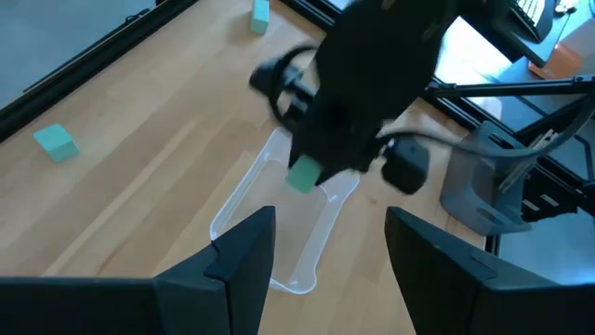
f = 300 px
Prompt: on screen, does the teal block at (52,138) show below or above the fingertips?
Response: Above.

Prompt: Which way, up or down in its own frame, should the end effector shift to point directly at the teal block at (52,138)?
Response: Down.

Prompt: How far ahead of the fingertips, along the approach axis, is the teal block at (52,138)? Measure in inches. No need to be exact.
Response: Roughly 10 inches.

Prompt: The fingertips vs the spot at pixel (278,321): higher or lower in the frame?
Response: Higher.

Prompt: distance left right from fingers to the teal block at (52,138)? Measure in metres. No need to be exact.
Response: Left by 0.31 metres.

